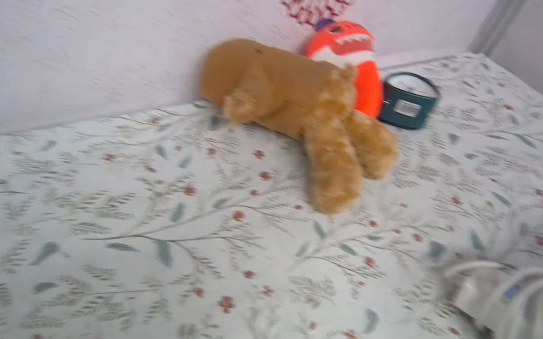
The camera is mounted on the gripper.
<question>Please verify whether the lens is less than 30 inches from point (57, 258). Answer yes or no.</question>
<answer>yes</answer>
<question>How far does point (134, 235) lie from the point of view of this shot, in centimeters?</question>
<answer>~33.3 centimeters</answer>
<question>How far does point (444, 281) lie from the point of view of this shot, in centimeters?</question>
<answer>~34.3 centimeters</answer>
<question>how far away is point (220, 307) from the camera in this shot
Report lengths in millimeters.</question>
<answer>~294 millimeters</answer>
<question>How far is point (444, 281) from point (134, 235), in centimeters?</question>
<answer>~35.8 centimeters</answer>
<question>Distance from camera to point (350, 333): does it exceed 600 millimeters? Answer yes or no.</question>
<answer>no</answer>
